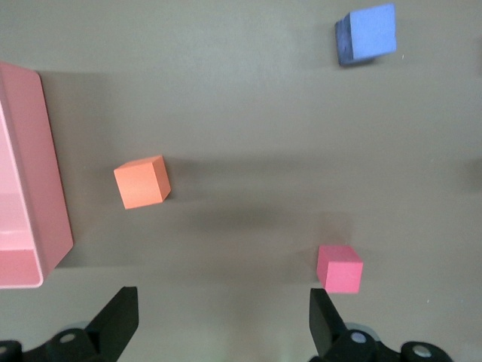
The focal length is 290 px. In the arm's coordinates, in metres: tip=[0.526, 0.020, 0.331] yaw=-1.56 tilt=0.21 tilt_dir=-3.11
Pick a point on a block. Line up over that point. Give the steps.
Block: at (365, 32)
Spot straight below the gripper: (235, 161)
Gap right in the image ≈ 0.177 m
Gap up in the image ≈ 0.182 m
Image right, in the arm's axes = (cos(yaw), sin(yaw)) = (cos(-1.56), sin(-1.56)) = (0.011, -1.000)
Image up, in the arm's axes = (-sin(yaw), cos(yaw)) = (1.000, 0.011)
Move = gap right · image right + gap up · image up = 0.177 · (0.011, -1.000) + 0.182 · (1.000, 0.011) = (0.184, -0.175) m
Goal = tip + move = (0.526, 0.020) + (0.184, -0.175) = (0.710, -0.155) m
Length of the move = √(0.184² + (-0.175)²) = 0.254 m
Lined up before moving (within 0.02 m)? 0.254 ≥ 0.02, so no
